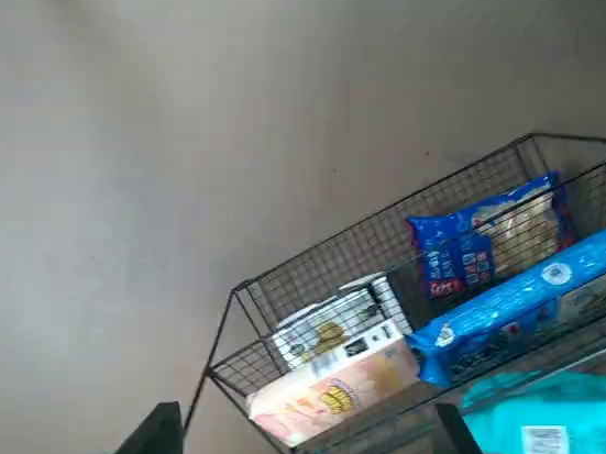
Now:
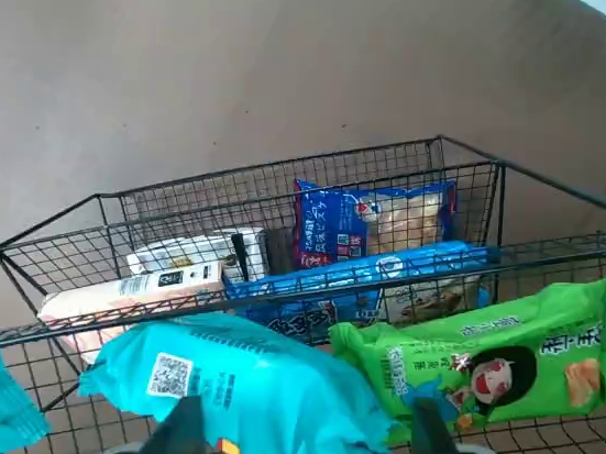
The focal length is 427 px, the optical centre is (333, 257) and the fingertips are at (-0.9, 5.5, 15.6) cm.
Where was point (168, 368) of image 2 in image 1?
[541, 438]
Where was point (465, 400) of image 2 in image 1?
out of view
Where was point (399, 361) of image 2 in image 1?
out of view
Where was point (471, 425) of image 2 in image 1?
out of view
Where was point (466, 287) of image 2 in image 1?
out of view
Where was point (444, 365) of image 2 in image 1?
out of view
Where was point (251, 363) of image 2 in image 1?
out of view
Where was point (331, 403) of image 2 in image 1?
out of view
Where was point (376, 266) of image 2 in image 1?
[544, 278]
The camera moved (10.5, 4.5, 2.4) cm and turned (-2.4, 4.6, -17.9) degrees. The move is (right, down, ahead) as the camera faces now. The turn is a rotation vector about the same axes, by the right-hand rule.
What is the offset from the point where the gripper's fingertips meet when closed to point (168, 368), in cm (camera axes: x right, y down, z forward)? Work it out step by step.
In image 1: (541, 438)
Lens distortion: small
Without the rotation = (541, 438) rotated by (2.4, -4.6, 17.9) degrees = (438, 460)
Disparity in x = 438 − 168 = 270 px
Pixels from centre = 438 − 333 = 105 px
Depth = (focal length × move right − pixels from centre × move ahead) / disparity = (427 × 10.5 − 105 × 2.4) / 270 = (4483.5 − 252) / 270 = 4231.5 / 270 = 15.7 cm
Right of the camera = (x − centre x) × depth / focal length = (168 − 333) × 15.7 / 427 = -6.1 cm
Down from the camera = (y − centre y) × depth / focal length = (368 − 257) × 15.7 / 427 = 4.1 cm
From the fingertips = (right, down, depth) − fingertips = (-6.1, 4.1, 15.7) − (-0.9, 5.5, 15.6) = (-5.2, -1.4, 0.1) cm
Between the fingers? no
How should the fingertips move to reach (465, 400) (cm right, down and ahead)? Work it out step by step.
In image 1: out of view, so can't triangulate
Depth by eye ≈ 16.8 cm
Right of the camera = (x − centre x) × depth / focal length = (465 − 333) × 16.8 / 427 = 5.2 cm
Down from the camera = (y − centre y) × depth / focal length = (400 − 257) × 16.8 / 427 = 5.6 cm
From the fingertips = (right, down, depth) − fingertips = (5.2, 5.6, 16.8) − (-0.9, 5.5, 15.6) = (6.1, 0.1, 1.2) cm
Between the fingers? no
